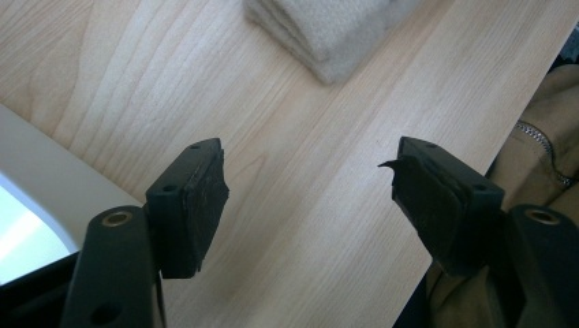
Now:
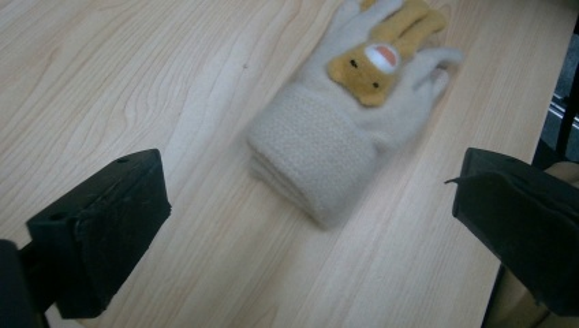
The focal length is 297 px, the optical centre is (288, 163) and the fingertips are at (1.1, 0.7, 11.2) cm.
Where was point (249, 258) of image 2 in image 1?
[239, 107]
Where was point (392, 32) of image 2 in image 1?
out of view
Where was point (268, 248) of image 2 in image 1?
[261, 98]
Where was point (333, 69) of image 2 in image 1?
out of view
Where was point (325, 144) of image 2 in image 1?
out of view
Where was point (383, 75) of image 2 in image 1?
out of view
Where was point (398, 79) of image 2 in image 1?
out of view
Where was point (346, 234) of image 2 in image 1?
[346, 92]
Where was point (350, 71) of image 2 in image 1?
out of view
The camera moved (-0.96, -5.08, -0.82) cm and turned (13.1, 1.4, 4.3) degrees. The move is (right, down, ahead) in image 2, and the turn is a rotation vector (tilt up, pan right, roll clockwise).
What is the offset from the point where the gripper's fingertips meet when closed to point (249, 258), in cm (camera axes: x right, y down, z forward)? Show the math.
Match in image 1: (239, 107)
Lens distortion: small
Corrected for the turn = (239, 107) rotated by (-13.1, -1.4, -4.3) degrees = (231, 179)
Shift in y = 179 - 258 = -79 px
Pixels from centre = 179 - 163 = 16 px
Depth = (focal length * move down - pixels from centre * move ahead) / shift = (297 * (-5.08) - 16 * (-0.82)) / (-79) = (-1508.76 - (-13.12)) / (-79) = -1495.64 / (-79) = 18.9 cm
Right of the camera = (x - centre x) * depth / focal length = (249 - 288) * 18.9 / 297 = -2.5 cm
Down from the camera = (y - centre y) * depth / focal length = (258 - 163) * 18.9 / 297 = 6.0 cm
From the fingertips = (right, down, depth) - fingertips = (-2.5, 6.0, 18.9) - (1.1, 0.7, 11.2) = (-3.6, 5.3, 7.7) cm
Between the fingers? no
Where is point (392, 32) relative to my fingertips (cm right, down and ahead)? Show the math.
Match in image 1: out of view, so can't triangulate
Depth ~ 21.0 cm
Right of the camera ~ 7.5 cm
Down from the camera ~ -9.4 cm
From the fingertips = (right, down, depth) - fingertips = (7.5, -9.4, 21.0) - (1.1, 0.7, 11.2) = (6.4, -10.1, 9.8) cm
Between the fingers? no
